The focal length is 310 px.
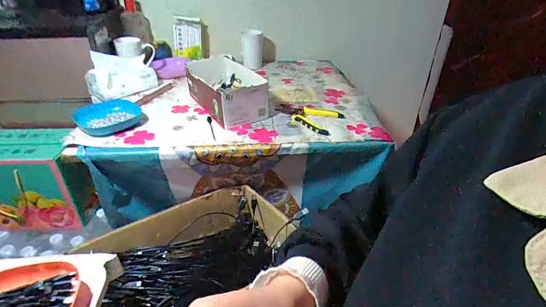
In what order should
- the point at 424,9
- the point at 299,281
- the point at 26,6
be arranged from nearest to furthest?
1. the point at 299,281
2. the point at 26,6
3. the point at 424,9

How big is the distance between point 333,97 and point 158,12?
59.2 cm

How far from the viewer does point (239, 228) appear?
771 mm

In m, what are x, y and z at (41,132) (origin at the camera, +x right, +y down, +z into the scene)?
(-0.601, -0.055, 0.811)

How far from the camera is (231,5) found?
32.78 inches

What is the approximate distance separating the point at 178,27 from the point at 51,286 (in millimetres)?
822

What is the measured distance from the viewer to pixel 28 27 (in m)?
0.890

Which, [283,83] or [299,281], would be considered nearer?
[299,281]

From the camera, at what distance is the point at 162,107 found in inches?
31.60

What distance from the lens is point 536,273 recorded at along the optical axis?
12.8 cm

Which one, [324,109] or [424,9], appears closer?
[324,109]

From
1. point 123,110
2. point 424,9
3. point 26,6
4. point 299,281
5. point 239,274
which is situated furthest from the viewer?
point 424,9

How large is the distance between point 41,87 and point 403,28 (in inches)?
40.88

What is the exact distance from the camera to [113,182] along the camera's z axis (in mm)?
703

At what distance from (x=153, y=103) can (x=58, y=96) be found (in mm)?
266

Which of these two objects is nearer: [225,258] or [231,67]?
[225,258]

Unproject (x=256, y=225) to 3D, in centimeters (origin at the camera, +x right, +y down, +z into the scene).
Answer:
(-4.2, 17.8, 77.4)

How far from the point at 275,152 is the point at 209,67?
31.8 centimetres

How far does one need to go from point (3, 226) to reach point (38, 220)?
3.75 inches

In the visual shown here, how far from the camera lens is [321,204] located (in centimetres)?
83.8

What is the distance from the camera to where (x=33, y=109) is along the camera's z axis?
86.0 centimetres

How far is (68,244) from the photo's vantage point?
2.726 ft

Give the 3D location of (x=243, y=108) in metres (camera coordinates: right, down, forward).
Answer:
(-0.067, -0.104, 0.717)
